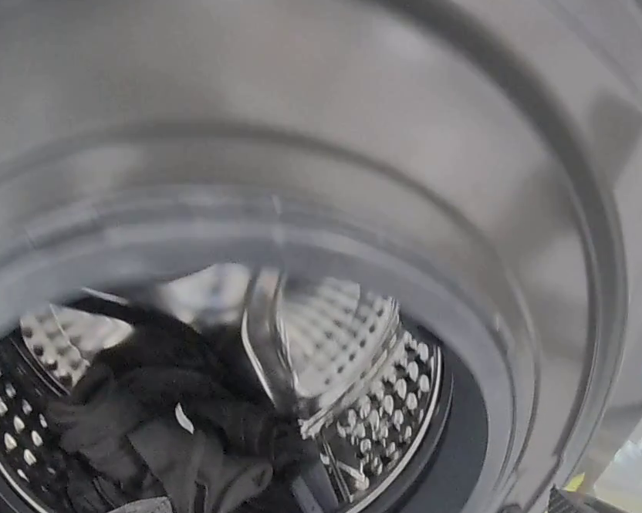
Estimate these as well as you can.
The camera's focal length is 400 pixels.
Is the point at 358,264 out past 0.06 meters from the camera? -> yes
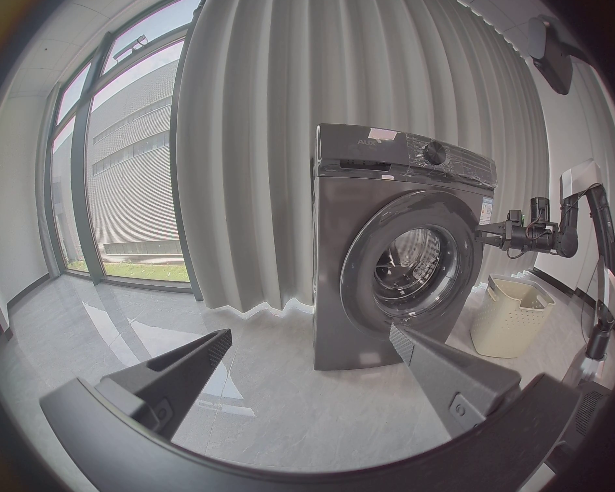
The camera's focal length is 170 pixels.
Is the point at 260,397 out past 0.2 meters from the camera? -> yes
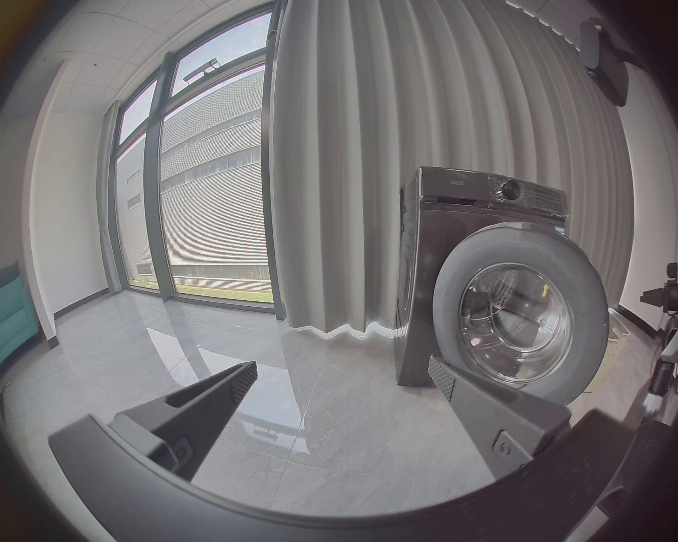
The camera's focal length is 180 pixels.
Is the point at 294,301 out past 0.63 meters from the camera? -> yes
